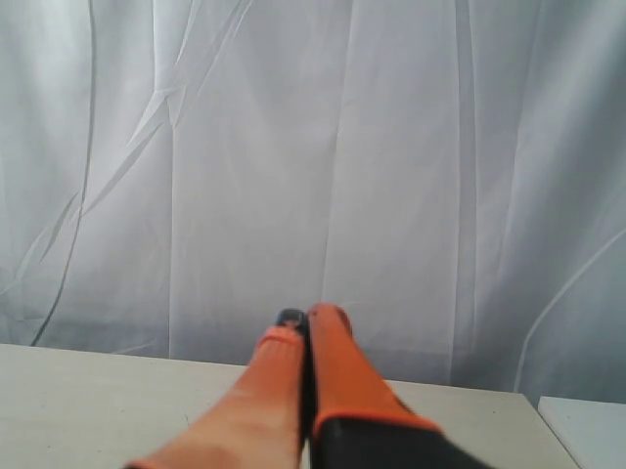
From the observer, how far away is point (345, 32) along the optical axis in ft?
2.226

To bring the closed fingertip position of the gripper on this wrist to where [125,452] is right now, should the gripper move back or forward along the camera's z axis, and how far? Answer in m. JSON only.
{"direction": "forward", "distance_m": 0.424}

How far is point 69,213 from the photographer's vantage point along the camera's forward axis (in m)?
0.776

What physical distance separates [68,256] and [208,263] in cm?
23.1

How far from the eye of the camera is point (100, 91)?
723 millimetres

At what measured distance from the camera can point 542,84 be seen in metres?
0.679

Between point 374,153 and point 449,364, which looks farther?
point 449,364

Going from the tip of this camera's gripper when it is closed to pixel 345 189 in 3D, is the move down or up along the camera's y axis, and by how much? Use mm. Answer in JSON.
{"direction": "up", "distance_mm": 70}

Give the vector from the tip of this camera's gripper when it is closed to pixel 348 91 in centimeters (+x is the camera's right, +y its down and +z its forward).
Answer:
(5.4, -21.0, 57.8)

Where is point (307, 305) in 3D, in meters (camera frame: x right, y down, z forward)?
(-0.007, 0.149, 0.784)

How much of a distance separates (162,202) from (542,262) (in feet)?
1.953

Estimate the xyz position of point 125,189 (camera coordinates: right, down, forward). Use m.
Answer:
(-0.292, -0.039, 0.759)

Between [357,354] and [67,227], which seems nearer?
[357,354]

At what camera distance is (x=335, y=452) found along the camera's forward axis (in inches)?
2.46

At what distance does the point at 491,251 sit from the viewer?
743mm

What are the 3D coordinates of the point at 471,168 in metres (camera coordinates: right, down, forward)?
(0.236, -0.067, 0.713)

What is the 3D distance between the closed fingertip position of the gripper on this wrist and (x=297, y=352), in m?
0.028

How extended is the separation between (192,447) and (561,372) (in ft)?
2.887

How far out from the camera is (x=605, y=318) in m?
0.770

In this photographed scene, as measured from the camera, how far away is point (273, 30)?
68.4 centimetres

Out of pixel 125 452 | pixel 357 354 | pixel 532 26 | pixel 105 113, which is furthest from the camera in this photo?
pixel 105 113

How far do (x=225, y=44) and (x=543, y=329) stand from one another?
0.658 m

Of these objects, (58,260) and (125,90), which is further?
(58,260)

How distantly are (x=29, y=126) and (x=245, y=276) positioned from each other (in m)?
0.401

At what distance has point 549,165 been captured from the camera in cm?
70.6

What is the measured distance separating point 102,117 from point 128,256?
0.728 feet

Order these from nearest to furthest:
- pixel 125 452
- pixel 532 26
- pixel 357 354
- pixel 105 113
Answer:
1. pixel 357 354
2. pixel 125 452
3. pixel 532 26
4. pixel 105 113
